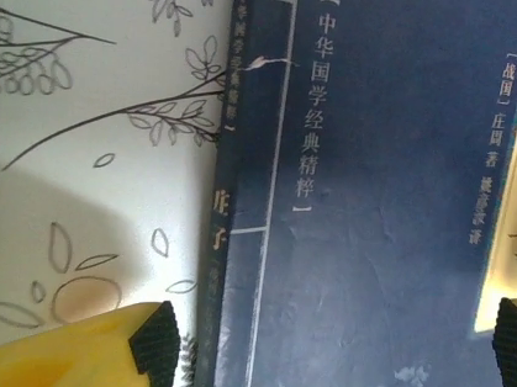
The displacement from the fingertips to the dark navy book at (421, 99) in the end-effector frame is 0.021 metres to the right, 0.030 metres up and 0.044 metres forward.
